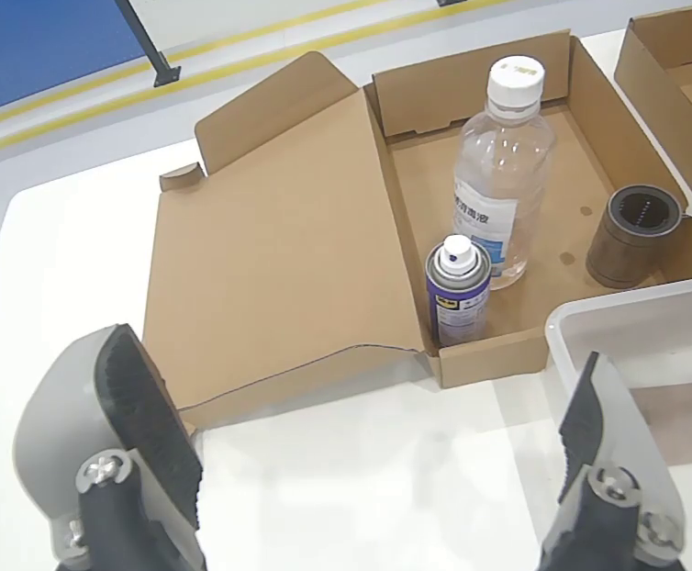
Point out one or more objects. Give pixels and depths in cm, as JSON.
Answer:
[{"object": "black cylinder", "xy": [631, 236], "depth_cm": 30.9}]

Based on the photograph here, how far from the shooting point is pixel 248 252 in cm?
43.0

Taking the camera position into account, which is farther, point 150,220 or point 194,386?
point 150,220

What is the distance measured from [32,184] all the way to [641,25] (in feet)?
8.275

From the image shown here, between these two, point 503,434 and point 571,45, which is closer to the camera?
point 503,434

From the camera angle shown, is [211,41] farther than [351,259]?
Yes

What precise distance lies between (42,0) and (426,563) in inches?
110.60

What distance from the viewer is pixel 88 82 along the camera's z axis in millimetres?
2478

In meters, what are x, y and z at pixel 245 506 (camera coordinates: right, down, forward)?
(-0.079, 0.172, 0.330)

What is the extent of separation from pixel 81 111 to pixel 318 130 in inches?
97.70

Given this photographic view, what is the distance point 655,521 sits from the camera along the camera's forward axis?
0.241ft

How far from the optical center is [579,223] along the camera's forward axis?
1.313ft

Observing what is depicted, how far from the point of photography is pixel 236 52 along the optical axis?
93.69 inches

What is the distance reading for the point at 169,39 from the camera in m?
2.350

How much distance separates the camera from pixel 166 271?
0.470 m

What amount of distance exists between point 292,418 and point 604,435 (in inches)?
11.88

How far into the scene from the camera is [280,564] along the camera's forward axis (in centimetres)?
30.2

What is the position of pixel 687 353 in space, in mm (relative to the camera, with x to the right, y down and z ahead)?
(264, 51, 318)
